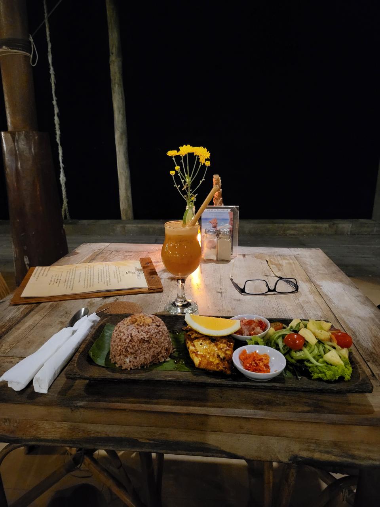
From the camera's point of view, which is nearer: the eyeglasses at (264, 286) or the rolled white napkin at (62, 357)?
The rolled white napkin
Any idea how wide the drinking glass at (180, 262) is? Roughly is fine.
~68 millimetres
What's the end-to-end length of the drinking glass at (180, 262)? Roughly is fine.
~174 millimetres
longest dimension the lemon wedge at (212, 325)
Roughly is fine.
~81 millimetres
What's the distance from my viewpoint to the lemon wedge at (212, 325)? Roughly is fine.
~685 millimetres
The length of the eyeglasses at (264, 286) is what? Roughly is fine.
~134 millimetres
